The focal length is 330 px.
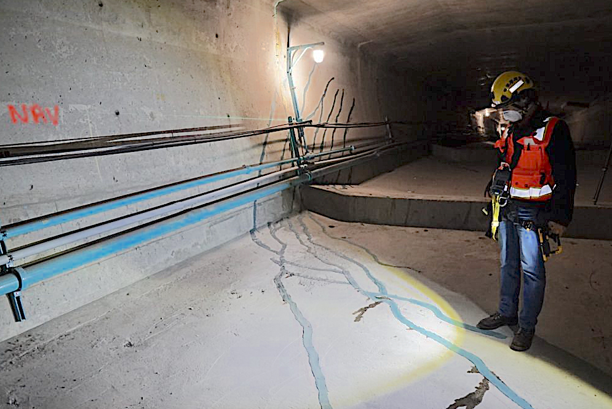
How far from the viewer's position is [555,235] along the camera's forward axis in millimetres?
1836

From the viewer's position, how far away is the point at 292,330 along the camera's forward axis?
6.78 ft

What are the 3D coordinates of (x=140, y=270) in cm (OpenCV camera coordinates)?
(-135, 53, 274)

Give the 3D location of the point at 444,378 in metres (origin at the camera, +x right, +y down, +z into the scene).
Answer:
(0.68, 0.86, 1.65)

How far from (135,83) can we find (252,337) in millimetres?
2129

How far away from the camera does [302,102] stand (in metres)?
4.65

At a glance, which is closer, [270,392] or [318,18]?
[270,392]

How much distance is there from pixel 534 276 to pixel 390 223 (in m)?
2.19

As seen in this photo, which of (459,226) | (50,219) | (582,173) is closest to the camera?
(50,219)

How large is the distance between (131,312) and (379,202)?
2.75m

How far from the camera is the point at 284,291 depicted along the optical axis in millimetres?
2530

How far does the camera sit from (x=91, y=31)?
7.78 feet

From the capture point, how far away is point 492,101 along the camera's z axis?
2137 mm

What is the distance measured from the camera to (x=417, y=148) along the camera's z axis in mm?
9029

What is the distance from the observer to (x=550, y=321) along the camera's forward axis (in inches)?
82.1

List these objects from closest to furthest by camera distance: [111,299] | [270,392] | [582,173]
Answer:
[270,392] → [111,299] → [582,173]

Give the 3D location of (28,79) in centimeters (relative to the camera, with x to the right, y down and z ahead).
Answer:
(-172, -78, 209)

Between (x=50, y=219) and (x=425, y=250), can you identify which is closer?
(x=50, y=219)

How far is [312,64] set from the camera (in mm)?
4814

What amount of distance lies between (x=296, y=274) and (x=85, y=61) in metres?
2.20

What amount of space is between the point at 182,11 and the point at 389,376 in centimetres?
324

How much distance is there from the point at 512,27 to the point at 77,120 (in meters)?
5.98
